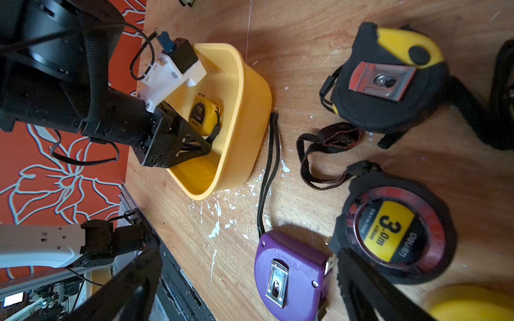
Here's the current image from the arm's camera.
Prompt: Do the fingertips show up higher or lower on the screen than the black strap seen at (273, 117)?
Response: Lower.

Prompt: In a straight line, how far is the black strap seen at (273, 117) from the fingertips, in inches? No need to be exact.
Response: Around 6 in.

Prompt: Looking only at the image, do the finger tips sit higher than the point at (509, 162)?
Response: No.

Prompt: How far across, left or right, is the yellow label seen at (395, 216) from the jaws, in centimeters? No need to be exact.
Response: Right by 9 cm.

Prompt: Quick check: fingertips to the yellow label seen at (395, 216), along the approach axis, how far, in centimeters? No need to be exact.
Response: Around 2 cm.

